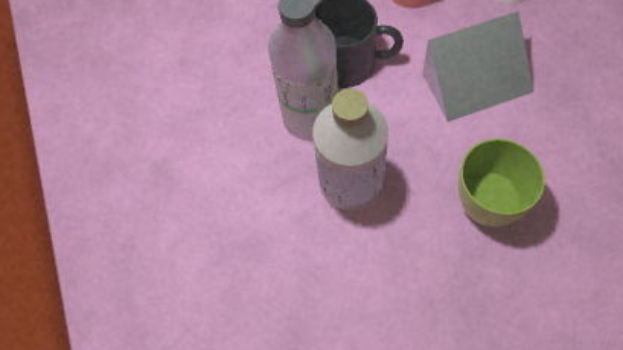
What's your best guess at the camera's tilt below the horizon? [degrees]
66 deg.
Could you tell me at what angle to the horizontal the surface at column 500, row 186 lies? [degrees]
1 deg.
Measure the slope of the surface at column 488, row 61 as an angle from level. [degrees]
44 deg.
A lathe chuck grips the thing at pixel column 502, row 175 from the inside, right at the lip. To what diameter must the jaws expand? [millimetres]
73 millimetres.
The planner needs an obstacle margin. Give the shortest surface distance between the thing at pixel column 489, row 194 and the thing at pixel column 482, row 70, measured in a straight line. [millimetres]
66 millimetres.
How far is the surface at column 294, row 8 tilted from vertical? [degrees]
90 deg.
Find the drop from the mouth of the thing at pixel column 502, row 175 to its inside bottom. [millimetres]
56 millimetres.
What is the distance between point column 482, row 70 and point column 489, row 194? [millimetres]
136 millimetres.
